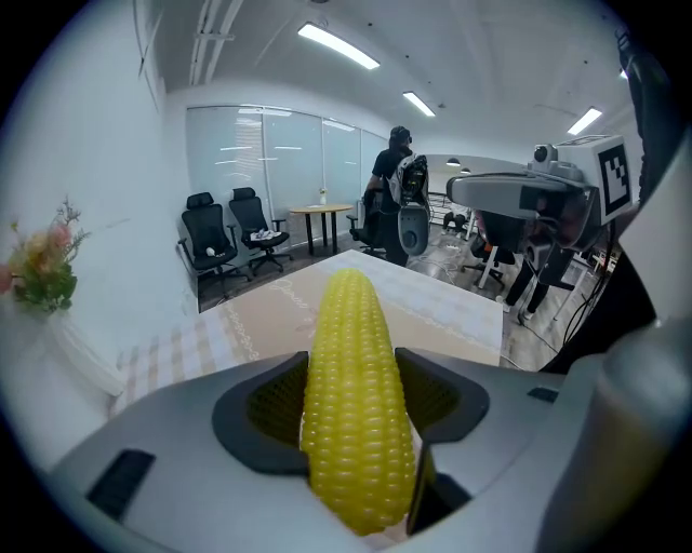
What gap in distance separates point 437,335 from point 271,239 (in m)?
2.147

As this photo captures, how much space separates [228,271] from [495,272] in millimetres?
3710

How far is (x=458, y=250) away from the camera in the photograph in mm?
2849

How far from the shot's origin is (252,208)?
2.003m

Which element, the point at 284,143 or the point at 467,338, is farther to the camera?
the point at 284,143

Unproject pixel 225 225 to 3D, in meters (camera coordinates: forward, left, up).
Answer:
(1.908, 1.696, 0.674)

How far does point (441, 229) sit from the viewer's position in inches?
162.12

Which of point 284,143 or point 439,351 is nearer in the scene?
point 439,351

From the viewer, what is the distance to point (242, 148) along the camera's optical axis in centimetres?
167.7

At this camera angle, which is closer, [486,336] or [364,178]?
[486,336]

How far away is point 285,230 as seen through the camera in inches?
104.46

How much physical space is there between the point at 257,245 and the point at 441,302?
82.81 inches

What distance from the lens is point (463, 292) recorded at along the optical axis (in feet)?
1.414

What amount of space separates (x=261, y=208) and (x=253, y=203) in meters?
0.141

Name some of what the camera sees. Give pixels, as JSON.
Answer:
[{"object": "cob", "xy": [354, 400]}]

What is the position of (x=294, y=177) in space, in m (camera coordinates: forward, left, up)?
(2.391, 0.877, 1.579)

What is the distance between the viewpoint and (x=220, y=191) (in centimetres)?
170.5

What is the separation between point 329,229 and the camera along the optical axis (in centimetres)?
317.8
